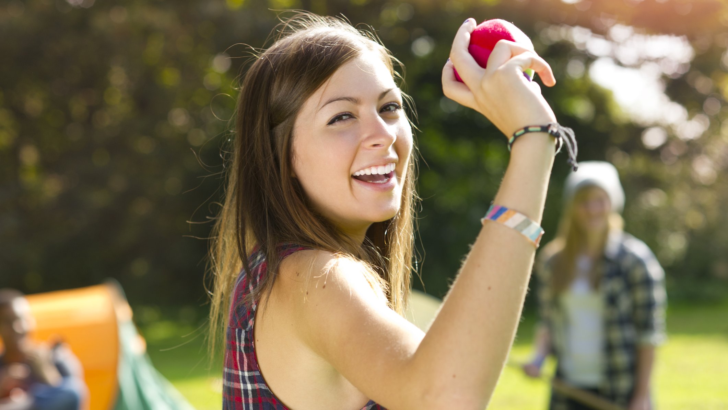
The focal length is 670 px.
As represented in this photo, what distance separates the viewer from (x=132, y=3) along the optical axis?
47.8ft

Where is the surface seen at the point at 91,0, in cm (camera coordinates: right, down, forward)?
(-597, -447, 1456)

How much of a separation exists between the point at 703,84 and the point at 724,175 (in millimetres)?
4986

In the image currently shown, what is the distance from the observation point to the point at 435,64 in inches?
562

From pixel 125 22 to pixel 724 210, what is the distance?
52.1 feet

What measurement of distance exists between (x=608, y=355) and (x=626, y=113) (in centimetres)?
1419

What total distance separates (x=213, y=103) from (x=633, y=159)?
9.95m

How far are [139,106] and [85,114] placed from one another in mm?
1576

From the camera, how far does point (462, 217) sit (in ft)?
48.1

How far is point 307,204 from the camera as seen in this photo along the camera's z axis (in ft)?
4.76

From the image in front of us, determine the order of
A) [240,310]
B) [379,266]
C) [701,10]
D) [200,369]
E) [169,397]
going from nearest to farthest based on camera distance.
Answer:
[240,310] → [379,266] → [169,397] → [200,369] → [701,10]

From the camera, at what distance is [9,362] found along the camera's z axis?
16.7ft

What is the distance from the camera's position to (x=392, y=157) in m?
1.40

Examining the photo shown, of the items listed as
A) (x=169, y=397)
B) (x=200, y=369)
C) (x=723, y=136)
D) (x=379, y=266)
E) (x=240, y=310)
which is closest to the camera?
(x=240, y=310)

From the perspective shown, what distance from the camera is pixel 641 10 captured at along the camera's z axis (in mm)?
14039

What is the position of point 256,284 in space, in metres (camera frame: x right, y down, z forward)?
(-0.20, 0.15, 1.26)

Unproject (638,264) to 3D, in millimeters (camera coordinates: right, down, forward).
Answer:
(1524, 328, 3697)

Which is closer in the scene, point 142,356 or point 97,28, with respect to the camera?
point 142,356

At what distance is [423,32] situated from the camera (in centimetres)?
1420

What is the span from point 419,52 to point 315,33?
13.3 m

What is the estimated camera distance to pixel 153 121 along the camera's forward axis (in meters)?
15.1

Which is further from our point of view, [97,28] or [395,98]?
[97,28]

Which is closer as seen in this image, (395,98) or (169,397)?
(395,98)
